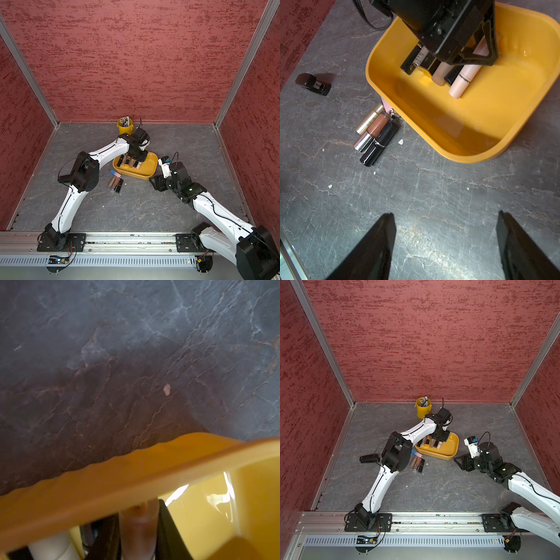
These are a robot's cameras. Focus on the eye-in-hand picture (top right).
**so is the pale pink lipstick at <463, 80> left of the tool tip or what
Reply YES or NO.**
NO

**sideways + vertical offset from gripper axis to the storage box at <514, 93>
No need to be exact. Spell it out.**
four inches right, one inch up

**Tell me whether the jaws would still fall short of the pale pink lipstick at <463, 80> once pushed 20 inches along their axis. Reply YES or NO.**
NO

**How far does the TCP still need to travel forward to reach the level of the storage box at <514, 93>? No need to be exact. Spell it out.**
six inches

